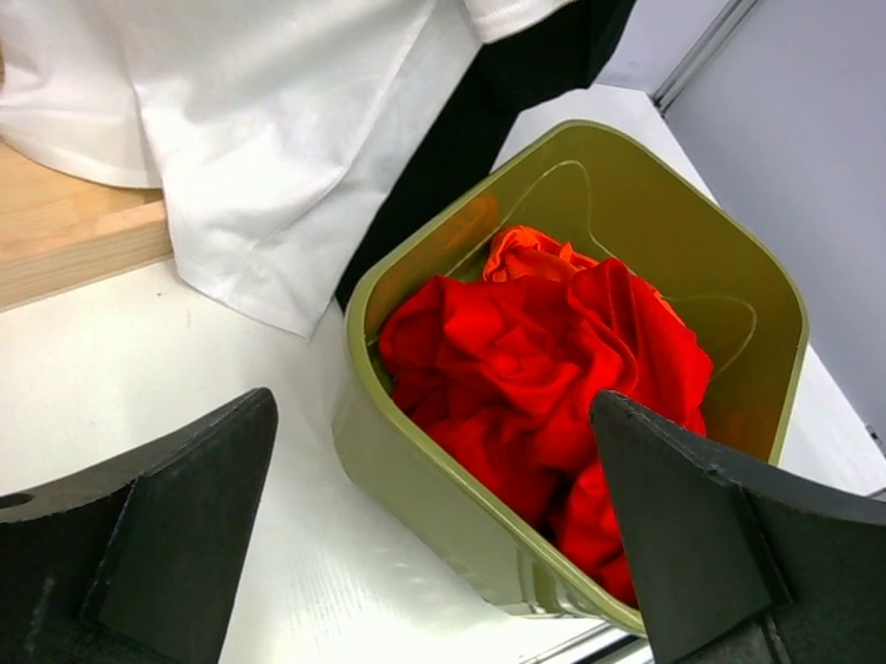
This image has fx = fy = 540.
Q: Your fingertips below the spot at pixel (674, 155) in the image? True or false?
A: True
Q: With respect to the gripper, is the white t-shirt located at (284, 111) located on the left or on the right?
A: Left
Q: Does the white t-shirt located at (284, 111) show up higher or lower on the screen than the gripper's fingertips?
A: Higher
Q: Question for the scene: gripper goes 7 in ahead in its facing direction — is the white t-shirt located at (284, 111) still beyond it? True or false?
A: True
